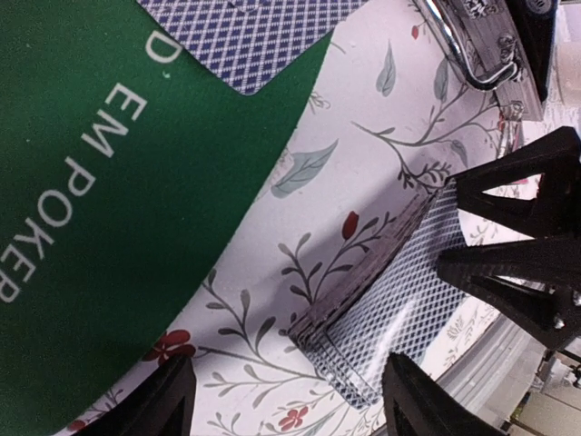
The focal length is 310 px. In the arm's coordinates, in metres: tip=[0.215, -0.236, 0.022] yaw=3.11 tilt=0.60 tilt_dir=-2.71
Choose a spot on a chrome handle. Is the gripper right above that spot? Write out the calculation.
Chrome handle: at (505, 72)
Where the gripper would land: (263, 343)
Error right in the image ~ 0.143 m
Error up in the image ~ 0.124 m
Image right, in the arm's axes = (cos(yaw), sin(yaw)) = (cos(3.11), sin(3.11)) = (-1.000, 0.032)
Image up, in the arm's axes = (-sin(yaw), cos(yaw)) = (-0.032, -1.000)
Move = error right * image right + error up * image up = 0.143 * (-1.000, 0.032) + 0.124 * (-0.032, -1.000) = (-0.147, -0.119) m
Target = tip + move = (0.215, -0.236) + (-0.147, -0.119) = (0.068, -0.355) m
Distance to move = sqrt((-0.147)**2 + (-0.119)**2) = 0.189 m
Lined up (within 0.02 m)? 0.189 >= 0.02, so no
